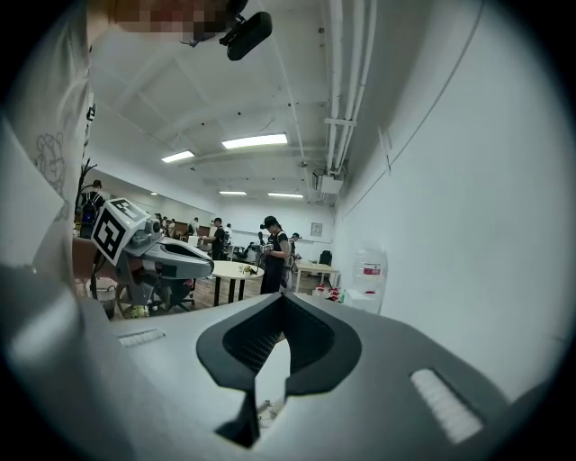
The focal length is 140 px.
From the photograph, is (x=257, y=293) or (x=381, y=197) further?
(x=257, y=293)

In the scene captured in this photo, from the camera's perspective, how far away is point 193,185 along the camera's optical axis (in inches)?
191.31

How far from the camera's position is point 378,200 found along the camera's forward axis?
142.4 centimetres

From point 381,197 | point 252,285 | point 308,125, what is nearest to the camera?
point 381,197

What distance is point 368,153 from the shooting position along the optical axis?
1.780 meters

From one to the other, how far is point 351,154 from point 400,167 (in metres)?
2.296

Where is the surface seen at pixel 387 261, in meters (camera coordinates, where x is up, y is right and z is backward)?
(-0.322, 0.949, -1.076)

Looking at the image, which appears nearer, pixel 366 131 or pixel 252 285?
pixel 366 131

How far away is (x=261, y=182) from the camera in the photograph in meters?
5.092

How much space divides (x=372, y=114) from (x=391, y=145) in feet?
2.988

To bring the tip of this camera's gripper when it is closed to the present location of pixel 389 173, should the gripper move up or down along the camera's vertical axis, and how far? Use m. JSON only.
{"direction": "up", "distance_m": 0.603}

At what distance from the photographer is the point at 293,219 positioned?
18.428ft

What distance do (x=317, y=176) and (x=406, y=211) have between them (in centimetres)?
250.4

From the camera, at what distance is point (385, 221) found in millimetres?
1217

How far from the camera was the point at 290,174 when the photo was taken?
423.4 cm

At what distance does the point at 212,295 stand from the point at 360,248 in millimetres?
2717

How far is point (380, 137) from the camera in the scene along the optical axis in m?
1.208

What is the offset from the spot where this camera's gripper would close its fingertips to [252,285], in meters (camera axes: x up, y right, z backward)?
(-1.519, -0.889, -3.298)

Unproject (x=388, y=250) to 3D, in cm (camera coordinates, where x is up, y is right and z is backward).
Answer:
(-22.4, 96.8, -109.6)

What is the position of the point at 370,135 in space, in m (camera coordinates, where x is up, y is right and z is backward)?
(1.394, 1.282, -1.634)

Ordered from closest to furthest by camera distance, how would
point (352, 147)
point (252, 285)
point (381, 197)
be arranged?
point (381, 197), point (352, 147), point (252, 285)

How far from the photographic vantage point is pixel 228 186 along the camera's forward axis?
18.296 ft

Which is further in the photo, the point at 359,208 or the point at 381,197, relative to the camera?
the point at 359,208

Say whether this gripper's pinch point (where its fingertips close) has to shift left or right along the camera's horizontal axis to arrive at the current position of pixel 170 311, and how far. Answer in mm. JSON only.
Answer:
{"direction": "left", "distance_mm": 1680}

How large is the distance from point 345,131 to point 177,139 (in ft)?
13.969

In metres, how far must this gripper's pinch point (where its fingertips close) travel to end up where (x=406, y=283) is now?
1.131

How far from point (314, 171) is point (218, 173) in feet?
12.126
